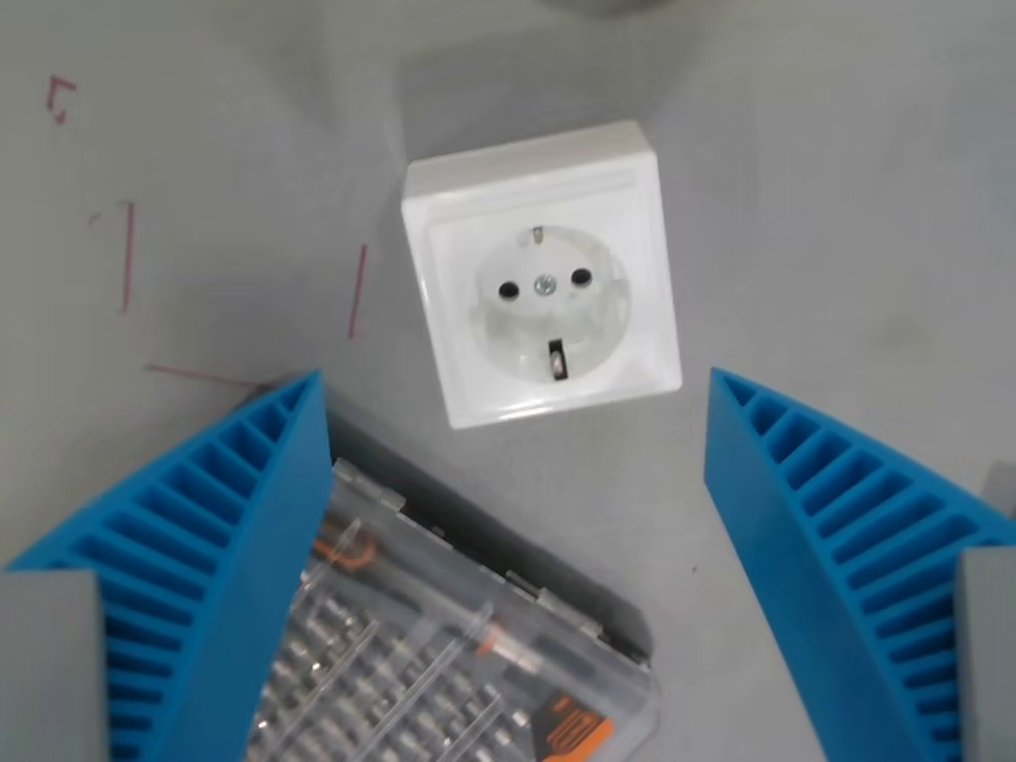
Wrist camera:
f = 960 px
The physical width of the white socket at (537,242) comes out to 5.9 cm.
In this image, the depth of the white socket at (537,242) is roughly 23.4 cm.
